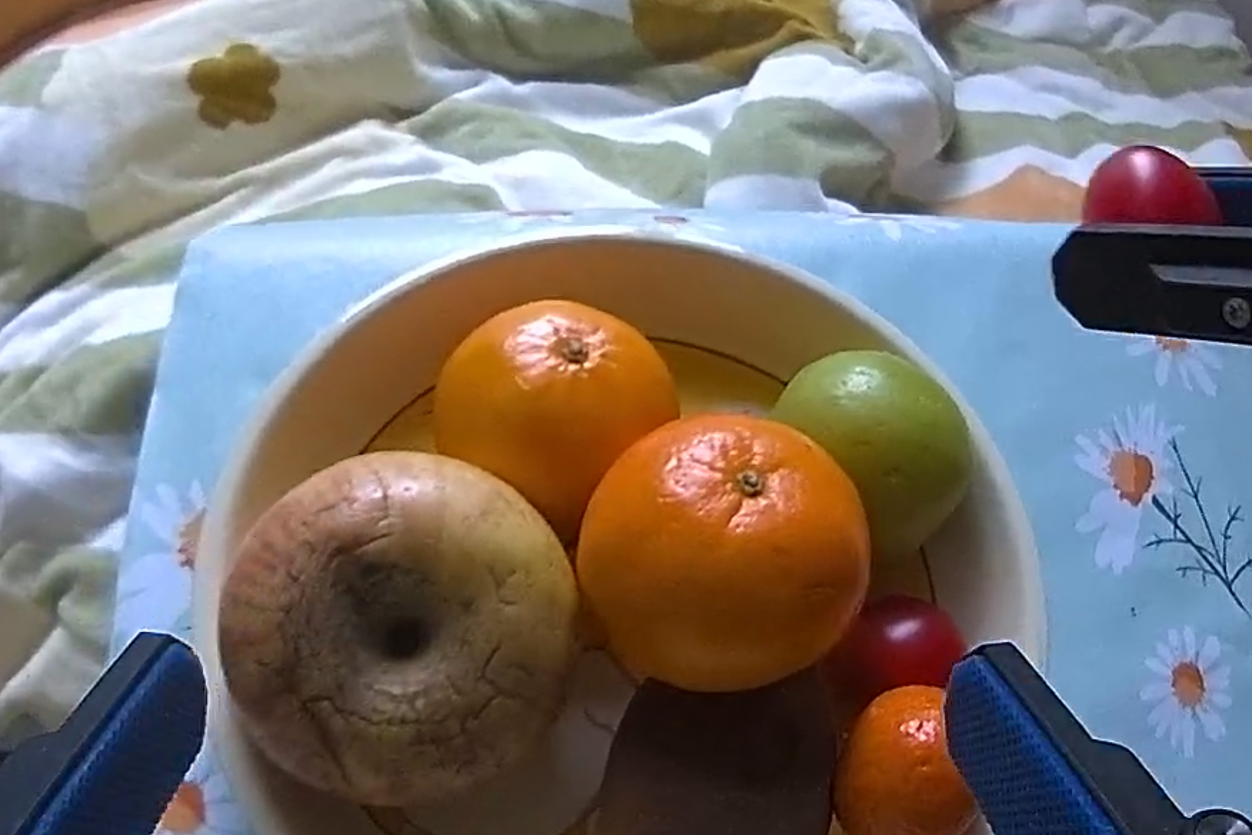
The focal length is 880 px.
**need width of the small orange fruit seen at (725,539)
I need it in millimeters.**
57 mm

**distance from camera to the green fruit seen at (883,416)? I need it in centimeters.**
19.1 cm

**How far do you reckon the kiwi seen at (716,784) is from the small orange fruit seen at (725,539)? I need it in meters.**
0.050 m

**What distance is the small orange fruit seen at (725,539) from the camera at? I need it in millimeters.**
155 mm

